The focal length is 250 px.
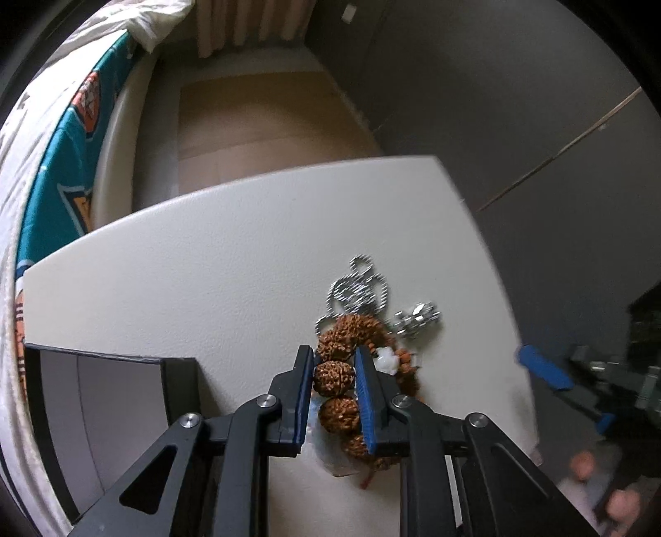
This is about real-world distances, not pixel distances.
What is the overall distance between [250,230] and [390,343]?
118mm

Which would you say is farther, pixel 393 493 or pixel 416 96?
pixel 416 96

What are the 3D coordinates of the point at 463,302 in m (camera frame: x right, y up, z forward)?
(0.113, -0.013, 0.198)

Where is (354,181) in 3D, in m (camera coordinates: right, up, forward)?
(0.018, 0.088, 0.199)

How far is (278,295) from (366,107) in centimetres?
96.0

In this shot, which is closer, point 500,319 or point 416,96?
point 500,319

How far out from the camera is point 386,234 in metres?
0.193

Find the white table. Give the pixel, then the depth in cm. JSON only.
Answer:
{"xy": [206, 268], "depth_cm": 15.1}

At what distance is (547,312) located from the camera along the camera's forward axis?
1.424ft

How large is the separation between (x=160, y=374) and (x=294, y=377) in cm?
5.5

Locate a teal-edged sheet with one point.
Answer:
(62, 136)

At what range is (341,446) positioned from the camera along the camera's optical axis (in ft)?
0.339

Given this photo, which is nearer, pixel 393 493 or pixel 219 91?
pixel 393 493

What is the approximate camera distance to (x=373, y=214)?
0.640 feet

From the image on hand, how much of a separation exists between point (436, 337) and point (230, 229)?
171 millimetres

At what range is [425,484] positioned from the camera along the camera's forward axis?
43 millimetres

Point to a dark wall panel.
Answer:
[516, 103]

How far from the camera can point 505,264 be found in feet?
1.724

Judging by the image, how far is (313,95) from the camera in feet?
2.744

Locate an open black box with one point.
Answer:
(124,413)

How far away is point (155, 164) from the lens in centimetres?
59.0
